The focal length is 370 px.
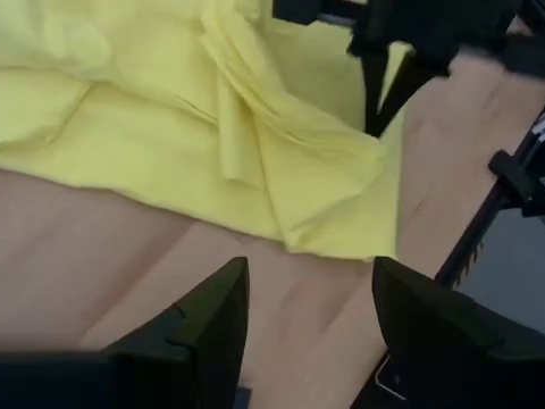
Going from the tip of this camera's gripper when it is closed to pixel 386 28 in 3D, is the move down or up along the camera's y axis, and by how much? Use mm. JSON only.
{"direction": "up", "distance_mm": 127}

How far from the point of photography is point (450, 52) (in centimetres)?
21.9

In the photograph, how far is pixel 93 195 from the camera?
0.878ft

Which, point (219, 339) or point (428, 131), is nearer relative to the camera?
point (219, 339)

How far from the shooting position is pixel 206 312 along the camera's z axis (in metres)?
0.07

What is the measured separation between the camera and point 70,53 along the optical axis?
26.4 centimetres

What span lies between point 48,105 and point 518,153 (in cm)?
45.0

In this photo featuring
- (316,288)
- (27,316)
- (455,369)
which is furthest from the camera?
(316,288)

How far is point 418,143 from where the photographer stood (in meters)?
0.36

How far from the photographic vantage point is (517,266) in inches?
54.36

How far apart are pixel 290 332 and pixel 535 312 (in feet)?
4.94

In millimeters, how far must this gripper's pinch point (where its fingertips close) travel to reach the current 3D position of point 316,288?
204

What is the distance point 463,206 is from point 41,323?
37.4cm

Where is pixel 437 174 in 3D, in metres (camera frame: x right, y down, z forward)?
(0.165, -0.030, 0.361)

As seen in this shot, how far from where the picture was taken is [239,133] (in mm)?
286

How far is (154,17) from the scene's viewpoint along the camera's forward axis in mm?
303

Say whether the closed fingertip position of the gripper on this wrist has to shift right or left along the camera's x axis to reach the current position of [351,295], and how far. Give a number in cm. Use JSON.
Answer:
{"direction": "right", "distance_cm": 5.5}

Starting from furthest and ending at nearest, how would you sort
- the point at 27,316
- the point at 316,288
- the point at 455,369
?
1. the point at 316,288
2. the point at 27,316
3. the point at 455,369

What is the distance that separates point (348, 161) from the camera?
11.10 inches

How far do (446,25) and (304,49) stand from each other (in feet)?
0.54

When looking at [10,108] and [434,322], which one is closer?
[434,322]

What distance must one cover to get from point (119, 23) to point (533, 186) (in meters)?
0.43

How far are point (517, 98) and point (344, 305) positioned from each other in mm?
317

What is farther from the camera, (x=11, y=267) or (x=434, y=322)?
(x=11, y=267)

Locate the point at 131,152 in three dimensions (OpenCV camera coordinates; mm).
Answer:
(-106, -39, 280)

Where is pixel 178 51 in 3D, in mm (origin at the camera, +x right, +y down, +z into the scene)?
(-76, -125, 303)

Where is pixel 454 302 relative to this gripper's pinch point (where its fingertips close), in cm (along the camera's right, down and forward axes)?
(2.4, 0.0, -3.6)
